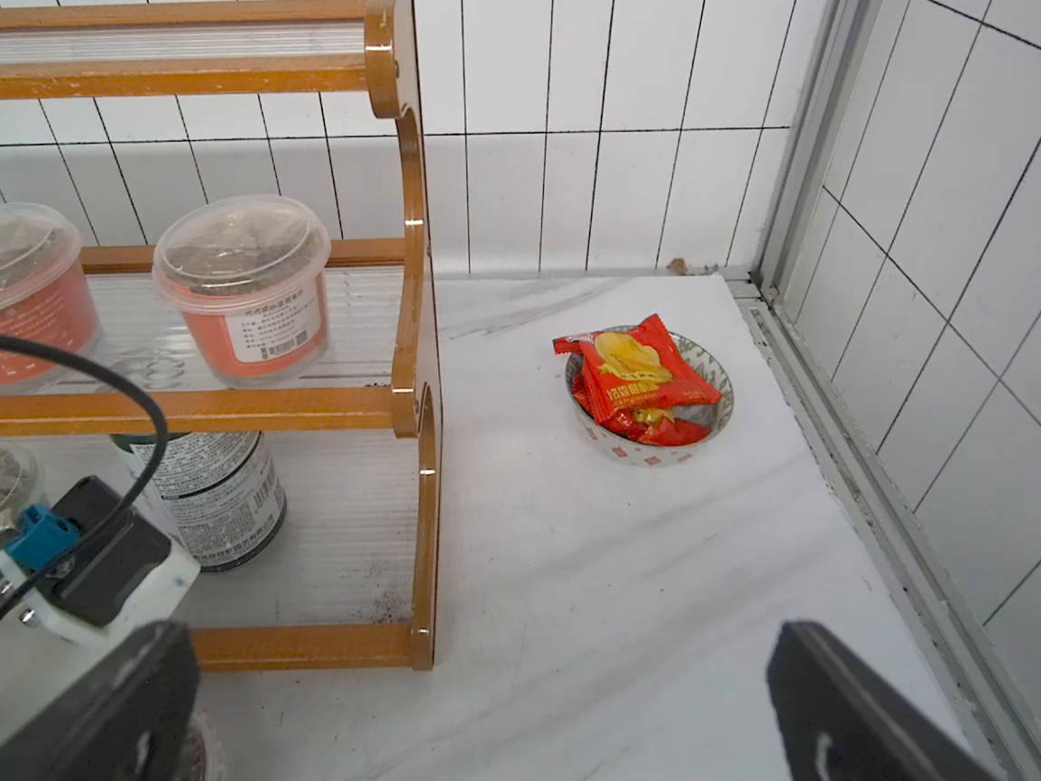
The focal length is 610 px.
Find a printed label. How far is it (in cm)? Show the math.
Pixel: (274, 328)
Opposite edges: (231, 345), (319, 310)
Span in pixels = sqrt((319 - 231)^2 + (345 - 310)^2) = 95 px
Real span: about 4.2 cm
Distance = focal length * real span / span in pixels = 610 * 4.2 / 95 = 27.0 cm
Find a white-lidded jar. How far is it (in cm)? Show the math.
Pixel: (238, 260)
Opposite edges: (242, 196), (242, 386)
Span in pixels = 386 - 196 = 190 px
Real span: about 8.8 cm
Distance = focal length * real span / span in pixels = 610 * 8.8 / 190 = 28.3 cm
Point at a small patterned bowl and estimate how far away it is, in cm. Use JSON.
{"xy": [629, 452], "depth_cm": 41.2}
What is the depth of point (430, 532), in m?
0.369
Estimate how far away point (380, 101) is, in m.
0.235
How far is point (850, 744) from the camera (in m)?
0.077
